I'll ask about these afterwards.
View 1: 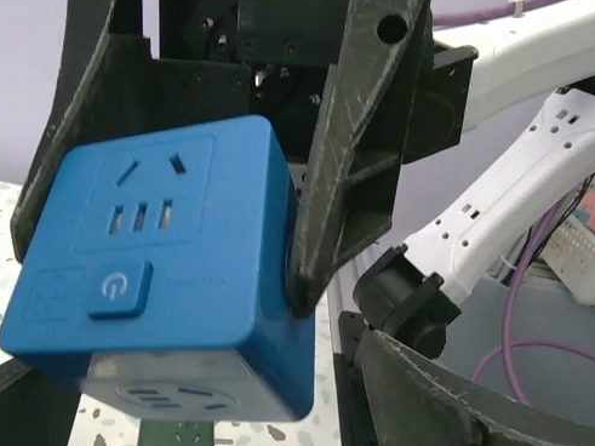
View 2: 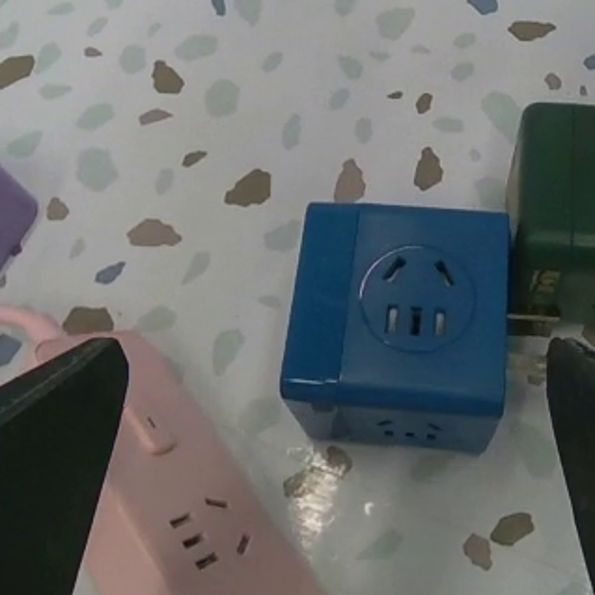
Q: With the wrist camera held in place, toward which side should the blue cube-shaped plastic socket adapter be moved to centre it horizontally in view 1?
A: Right
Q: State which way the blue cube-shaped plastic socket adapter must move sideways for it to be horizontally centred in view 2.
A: Left
